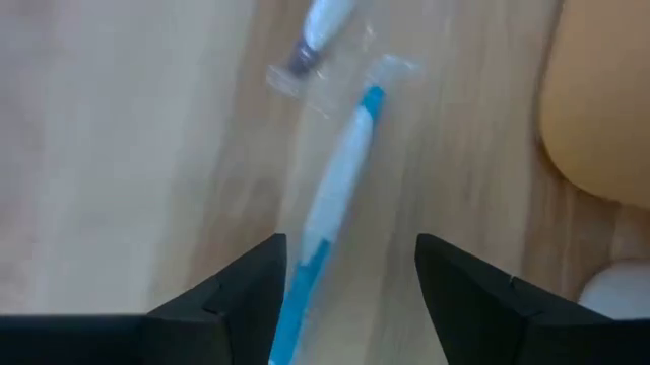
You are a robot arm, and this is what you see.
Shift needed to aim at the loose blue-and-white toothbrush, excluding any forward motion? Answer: Left by 0.010 metres and up by 0.004 metres
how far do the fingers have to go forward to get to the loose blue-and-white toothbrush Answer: 0.009 metres
